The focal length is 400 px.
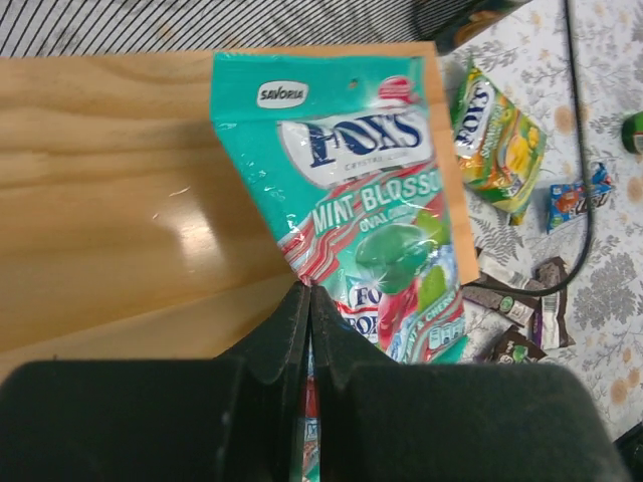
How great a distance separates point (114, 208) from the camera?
0.168 meters

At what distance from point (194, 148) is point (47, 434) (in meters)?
0.167

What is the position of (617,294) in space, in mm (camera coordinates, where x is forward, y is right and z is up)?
(575, 449, -74)

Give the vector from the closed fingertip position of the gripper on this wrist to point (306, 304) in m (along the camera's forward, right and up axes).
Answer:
(-0.031, -0.001, 0.000)

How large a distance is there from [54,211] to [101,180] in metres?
0.022

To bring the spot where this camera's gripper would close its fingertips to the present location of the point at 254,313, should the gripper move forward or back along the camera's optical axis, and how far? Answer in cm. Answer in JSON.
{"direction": "forward", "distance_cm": 4.3}

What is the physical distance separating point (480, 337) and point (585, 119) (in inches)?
13.86

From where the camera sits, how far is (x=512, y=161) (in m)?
0.456

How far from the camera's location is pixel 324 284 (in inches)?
6.04

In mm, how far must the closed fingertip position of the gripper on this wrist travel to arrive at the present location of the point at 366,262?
31

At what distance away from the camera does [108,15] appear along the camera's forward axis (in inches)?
12.50

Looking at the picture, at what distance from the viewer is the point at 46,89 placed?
0.159 m

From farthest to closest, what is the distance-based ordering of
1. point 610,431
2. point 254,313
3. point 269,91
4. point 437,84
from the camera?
point 610,431, point 437,84, point 254,313, point 269,91

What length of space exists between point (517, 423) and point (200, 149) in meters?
0.177

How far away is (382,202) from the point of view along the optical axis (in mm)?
172

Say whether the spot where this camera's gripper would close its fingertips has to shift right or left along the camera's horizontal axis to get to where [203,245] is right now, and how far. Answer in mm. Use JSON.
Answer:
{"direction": "left", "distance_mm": 50}

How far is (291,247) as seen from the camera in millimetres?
145

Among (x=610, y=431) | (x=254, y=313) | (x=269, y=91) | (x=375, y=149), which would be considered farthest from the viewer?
(x=610, y=431)

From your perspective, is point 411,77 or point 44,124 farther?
point 411,77

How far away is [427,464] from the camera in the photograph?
0.094ft

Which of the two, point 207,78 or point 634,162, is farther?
point 634,162

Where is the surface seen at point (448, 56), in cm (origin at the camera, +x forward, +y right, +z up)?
(45.5, 15.7, 21.9)

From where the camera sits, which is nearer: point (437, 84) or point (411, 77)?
point (411, 77)

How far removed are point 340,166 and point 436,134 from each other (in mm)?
103

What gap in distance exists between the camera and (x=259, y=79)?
0.145 m

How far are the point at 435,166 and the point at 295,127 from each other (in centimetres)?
7.5

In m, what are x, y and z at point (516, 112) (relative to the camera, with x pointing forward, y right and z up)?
(0.467, 0.243, 0.157)
